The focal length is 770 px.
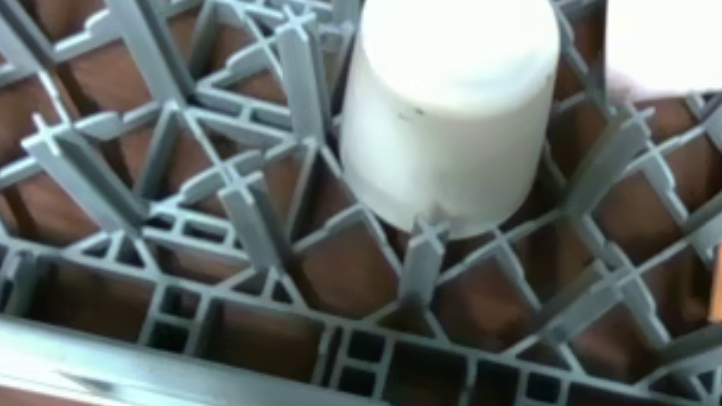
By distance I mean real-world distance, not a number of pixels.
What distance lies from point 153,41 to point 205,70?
0.062 m

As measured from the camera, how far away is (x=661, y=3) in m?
0.239

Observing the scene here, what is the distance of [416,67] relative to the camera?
221 mm

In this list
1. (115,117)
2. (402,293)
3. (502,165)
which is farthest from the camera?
(115,117)

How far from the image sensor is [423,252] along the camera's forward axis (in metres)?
0.258

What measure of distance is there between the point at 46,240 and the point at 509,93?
7.42 inches

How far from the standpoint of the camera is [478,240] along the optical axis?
306mm

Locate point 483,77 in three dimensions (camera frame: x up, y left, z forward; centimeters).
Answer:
(3.6, -3.5, 22.0)

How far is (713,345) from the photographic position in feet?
0.784

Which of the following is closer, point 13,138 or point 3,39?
point 3,39

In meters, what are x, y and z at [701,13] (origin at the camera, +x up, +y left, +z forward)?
(0.062, -0.108, 0.236)

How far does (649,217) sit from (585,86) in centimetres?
6.2

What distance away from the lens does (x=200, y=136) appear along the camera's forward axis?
31.2 cm

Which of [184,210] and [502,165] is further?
[184,210]

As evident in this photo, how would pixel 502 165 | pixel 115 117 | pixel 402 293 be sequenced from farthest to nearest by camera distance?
pixel 115 117, pixel 402 293, pixel 502 165

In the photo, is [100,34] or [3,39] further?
[100,34]

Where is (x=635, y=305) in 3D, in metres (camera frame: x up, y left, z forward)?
(-0.040, -0.108, 0.291)

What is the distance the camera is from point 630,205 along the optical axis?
1.016ft

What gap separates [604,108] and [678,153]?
1.47 inches

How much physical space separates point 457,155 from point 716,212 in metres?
0.104

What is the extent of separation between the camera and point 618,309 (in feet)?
0.976

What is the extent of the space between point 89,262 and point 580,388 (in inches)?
7.22

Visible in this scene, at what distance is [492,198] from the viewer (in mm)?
272
